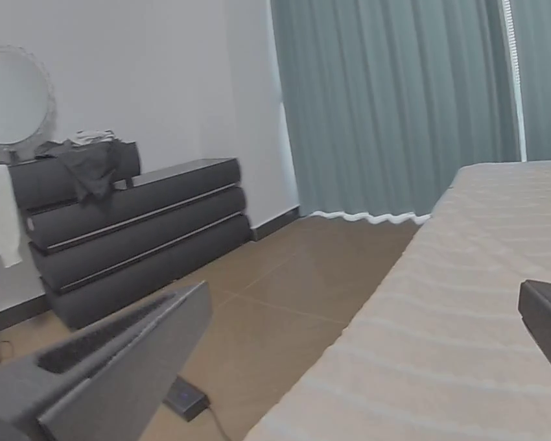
(1) I'd like the distance from the camera to point (139, 130). A rough figure will do. Don't use digits.
Solution: one hundred ninety-eight centimetres
(2) I'd like the distance from the camera to point (211, 108). A rough figure will do. Don't use digits.
Solution: two hundred fourteen centimetres
(3) I'd like the distance from the camera to point (504, 172). A rough figure will do. Don't use digits.
Solution: one hundred sixteen centimetres
